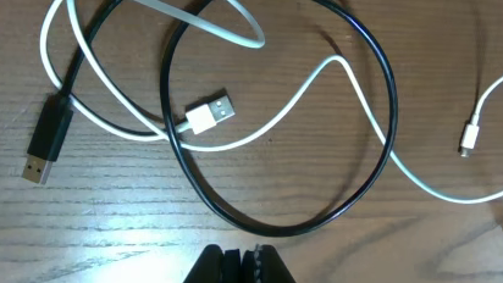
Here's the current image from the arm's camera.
How broad is the black plug at (55, 118) (cm)? Format: JSON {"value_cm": 1.5}
